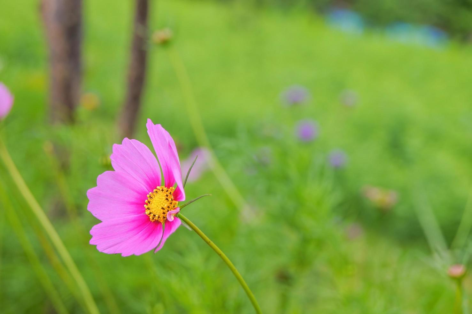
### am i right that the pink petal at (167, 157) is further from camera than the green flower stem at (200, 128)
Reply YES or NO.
NO

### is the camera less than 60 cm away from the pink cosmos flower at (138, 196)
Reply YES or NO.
YES

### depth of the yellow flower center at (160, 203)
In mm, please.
I'd estimate 276 mm.

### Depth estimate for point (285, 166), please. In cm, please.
I'd estimate 52.5 cm.

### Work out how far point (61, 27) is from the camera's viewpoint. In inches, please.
Close to 22.9 in.

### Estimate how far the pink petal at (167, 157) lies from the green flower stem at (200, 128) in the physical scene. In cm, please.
I get 24.0 cm.

